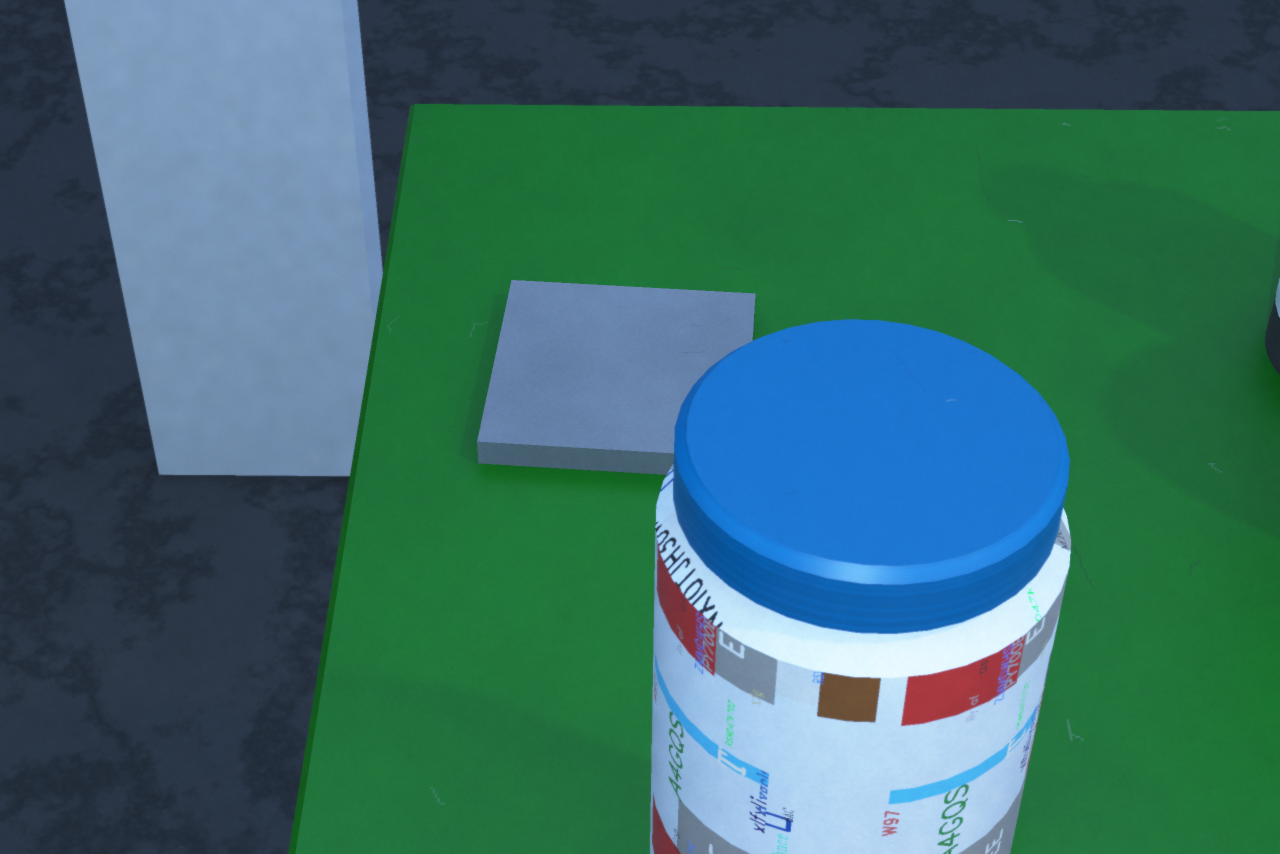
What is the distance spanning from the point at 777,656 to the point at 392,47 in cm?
208.9

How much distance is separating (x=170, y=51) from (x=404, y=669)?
110.2 cm

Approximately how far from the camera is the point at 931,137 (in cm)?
67.8

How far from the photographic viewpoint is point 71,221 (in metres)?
2.078

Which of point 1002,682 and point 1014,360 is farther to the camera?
point 1014,360

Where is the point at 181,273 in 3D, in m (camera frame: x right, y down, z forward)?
(-0.368, -0.123, 1.644)

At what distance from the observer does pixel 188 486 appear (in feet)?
5.851

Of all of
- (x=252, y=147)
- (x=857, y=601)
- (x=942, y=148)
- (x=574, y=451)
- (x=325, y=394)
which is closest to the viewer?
(x=857, y=601)

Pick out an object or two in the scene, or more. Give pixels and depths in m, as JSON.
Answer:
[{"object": "tile", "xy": [602, 372], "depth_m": 0.573}]

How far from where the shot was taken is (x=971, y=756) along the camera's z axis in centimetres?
34.2

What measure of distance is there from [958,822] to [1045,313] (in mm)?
281

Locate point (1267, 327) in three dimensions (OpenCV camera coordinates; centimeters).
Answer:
(18.3, -2.9, 59.8)

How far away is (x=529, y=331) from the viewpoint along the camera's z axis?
0.586 metres

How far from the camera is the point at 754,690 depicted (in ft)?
1.090

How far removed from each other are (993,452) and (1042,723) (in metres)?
0.174

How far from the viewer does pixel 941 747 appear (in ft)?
1.103

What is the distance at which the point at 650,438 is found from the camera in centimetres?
55.2

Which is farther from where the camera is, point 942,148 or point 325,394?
point 325,394
